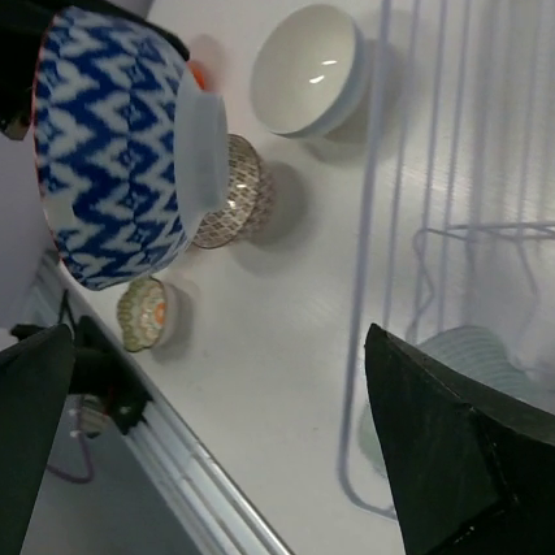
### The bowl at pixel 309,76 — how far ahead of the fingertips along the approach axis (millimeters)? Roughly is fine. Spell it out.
Three hundred eighty-two millimetres

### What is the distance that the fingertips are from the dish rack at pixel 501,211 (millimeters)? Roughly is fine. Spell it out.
Three hundred eleven millimetres

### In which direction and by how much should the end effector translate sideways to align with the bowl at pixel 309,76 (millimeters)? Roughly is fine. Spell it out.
Seventy-four millimetres right

